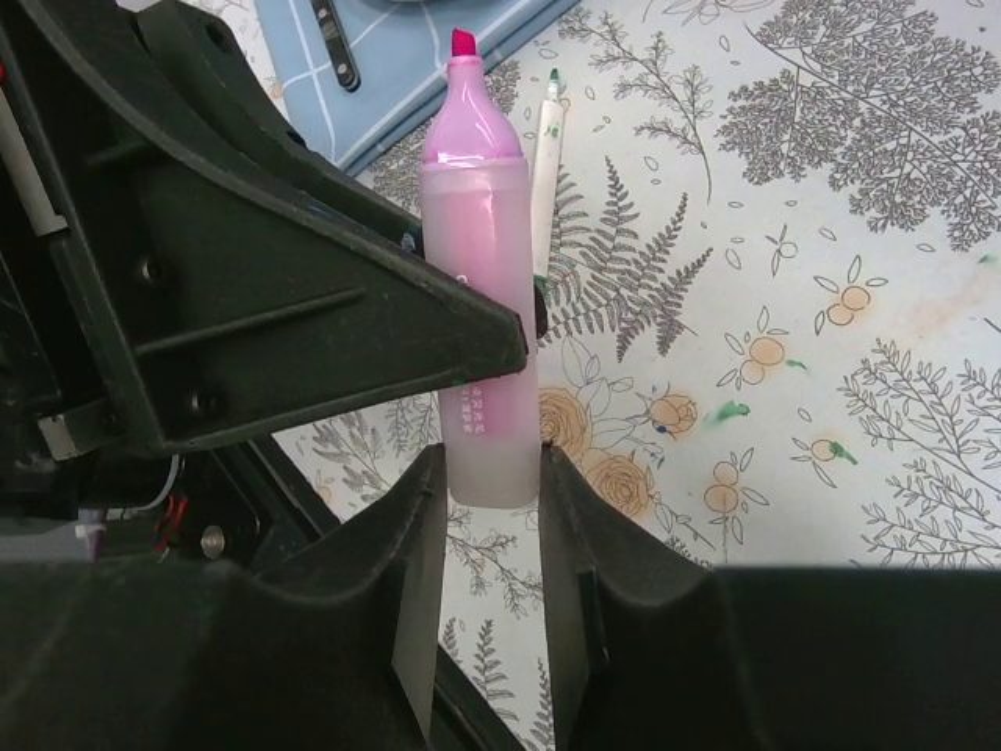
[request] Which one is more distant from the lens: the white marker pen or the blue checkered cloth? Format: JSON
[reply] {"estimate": "blue checkered cloth"}
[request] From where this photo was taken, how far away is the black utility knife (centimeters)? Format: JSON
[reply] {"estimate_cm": 36.3}
